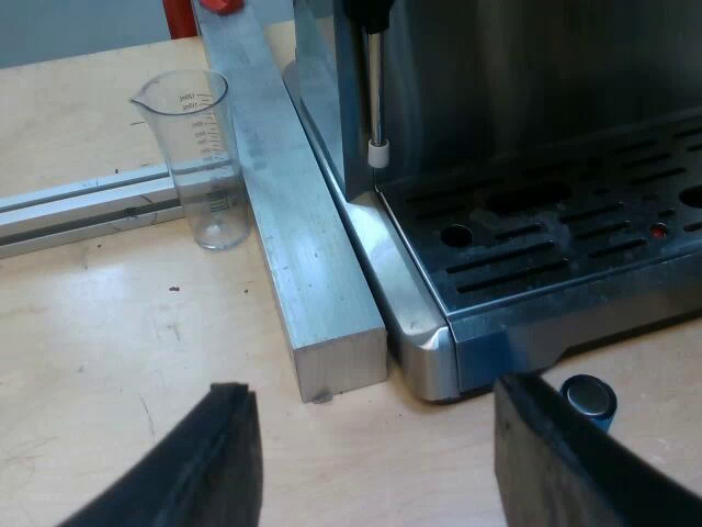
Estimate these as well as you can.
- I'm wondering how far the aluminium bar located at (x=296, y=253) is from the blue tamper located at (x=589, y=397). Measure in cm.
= 18.1
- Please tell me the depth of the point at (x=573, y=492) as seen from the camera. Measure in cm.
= 8.3
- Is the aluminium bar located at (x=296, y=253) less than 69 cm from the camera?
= Yes
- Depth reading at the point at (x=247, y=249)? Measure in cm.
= 46.8
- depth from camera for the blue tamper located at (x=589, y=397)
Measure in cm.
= 29.7
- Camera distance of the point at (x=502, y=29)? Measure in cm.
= 37.4
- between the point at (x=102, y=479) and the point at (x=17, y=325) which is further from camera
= point at (x=17, y=325)
